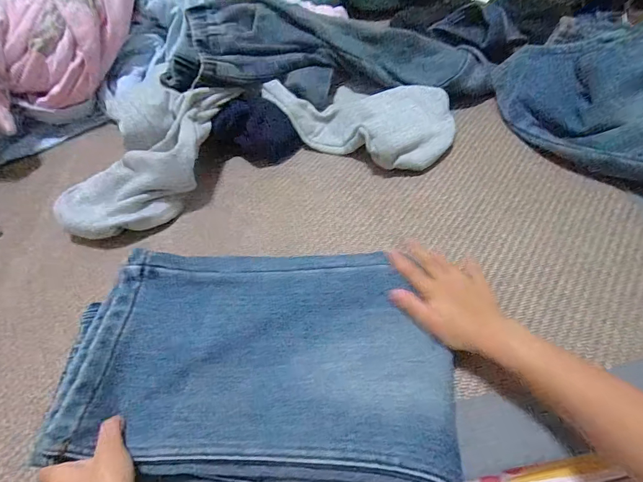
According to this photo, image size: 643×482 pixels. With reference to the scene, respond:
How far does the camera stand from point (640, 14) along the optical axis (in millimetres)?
567

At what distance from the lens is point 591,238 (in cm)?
42.1

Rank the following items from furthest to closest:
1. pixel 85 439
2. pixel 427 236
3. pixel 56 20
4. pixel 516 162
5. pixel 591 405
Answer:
pixel 56 20
pixel 516 162
pixel 427 236
pixel 85 439
pixel 591 405

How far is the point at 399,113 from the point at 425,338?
1.220 feet

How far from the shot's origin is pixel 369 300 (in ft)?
1.234

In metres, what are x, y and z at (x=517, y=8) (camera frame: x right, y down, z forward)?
(0.379, -0.449, 0.682)

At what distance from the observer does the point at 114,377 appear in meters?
0.357

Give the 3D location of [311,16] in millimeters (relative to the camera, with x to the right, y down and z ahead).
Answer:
(-17, -410, 665)

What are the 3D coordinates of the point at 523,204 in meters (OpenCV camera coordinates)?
(0.272, -0.049, 0.476)

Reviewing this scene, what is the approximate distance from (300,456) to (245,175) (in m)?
0.453

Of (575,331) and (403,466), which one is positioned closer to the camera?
(403,466)

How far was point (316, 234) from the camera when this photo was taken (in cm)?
50.7

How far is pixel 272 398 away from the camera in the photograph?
32.5 cm

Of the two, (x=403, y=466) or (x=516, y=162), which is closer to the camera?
(x=403, y=466)

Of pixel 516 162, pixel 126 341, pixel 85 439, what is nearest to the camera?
pixel 85 439

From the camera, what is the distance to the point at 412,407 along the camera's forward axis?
29.1 cm

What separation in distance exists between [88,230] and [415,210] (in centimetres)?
46.6

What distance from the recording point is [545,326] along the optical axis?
14.36 inches

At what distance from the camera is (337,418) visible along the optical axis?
0.295m

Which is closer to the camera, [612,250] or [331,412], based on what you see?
[331,412]

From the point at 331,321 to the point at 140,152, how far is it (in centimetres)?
38.0

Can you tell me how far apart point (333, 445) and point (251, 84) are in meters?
0.557

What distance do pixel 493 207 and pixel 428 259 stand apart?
0.542 feet
